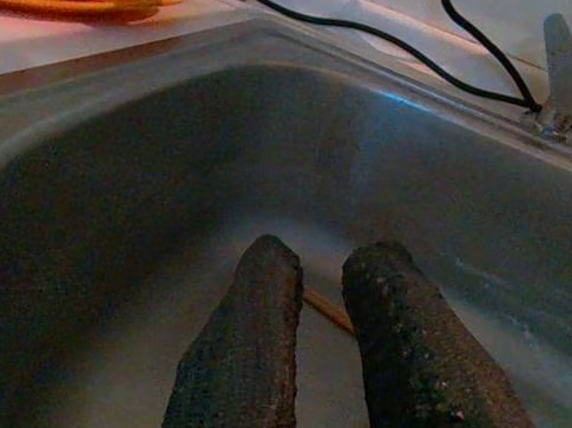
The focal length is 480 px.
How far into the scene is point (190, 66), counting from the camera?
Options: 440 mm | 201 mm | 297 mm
297 mm
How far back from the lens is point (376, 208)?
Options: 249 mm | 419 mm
419 mm
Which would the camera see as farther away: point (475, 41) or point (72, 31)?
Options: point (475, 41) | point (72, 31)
point (475, 41)
